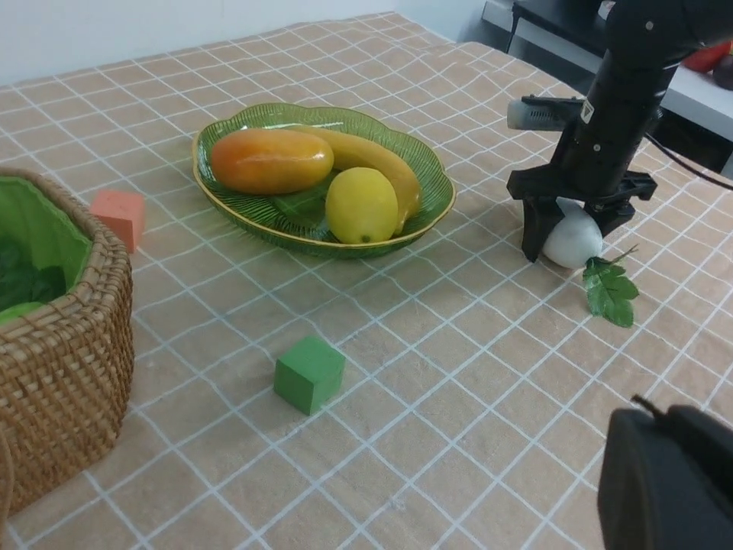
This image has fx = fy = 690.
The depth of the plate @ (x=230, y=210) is 22.2 inches.
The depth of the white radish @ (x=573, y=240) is 23.7 inches.
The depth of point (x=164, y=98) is 29.3 inches.
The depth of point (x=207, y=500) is 15.8 inches.
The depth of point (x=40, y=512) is 15.1 inches.
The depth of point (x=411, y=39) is 39.8 inches.
